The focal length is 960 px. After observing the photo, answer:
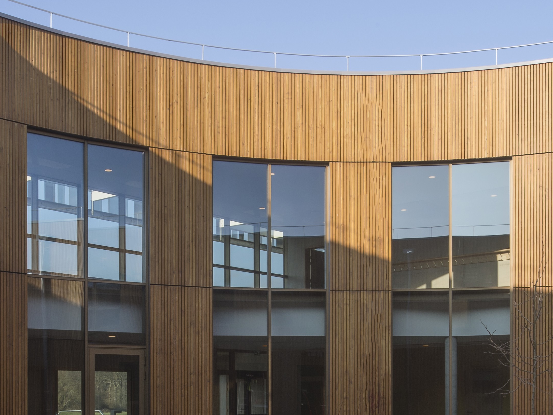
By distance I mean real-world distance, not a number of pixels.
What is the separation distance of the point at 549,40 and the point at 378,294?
16.5 feet

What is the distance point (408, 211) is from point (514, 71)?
2.94 m

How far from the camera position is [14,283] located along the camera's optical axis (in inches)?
532

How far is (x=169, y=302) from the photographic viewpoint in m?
15.2

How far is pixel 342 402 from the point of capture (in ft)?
51.9

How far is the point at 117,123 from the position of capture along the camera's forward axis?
14918mm

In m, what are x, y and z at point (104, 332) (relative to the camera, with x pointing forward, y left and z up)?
(14.61, 2.61, -1.89)

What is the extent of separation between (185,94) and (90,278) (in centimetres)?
341

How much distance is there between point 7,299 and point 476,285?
753cm

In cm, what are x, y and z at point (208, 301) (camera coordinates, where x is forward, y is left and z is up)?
(1562, 110, -152)

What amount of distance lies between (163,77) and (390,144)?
4.04 metres

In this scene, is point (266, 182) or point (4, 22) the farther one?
point (266, 182)

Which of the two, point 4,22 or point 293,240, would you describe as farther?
point 293,240

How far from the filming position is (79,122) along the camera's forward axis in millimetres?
14464

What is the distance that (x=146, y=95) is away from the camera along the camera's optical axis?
15.3 metres

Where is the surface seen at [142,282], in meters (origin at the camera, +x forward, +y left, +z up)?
(15.06, 2.10, -1.18)

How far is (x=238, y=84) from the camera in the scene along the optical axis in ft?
52.7

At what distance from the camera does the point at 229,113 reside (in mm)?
15992

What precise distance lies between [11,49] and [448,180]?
7444mm

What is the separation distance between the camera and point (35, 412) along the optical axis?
13726mm
